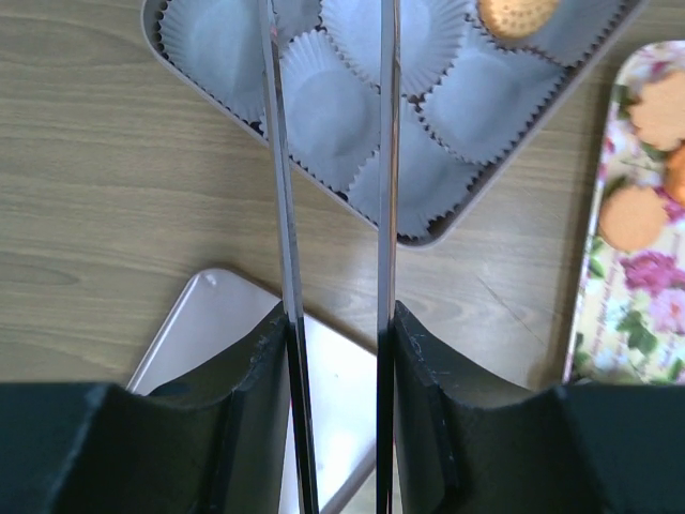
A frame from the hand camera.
Measured from the fingertips, the floral tray at x=628, y=316 is 0.241 metres away.
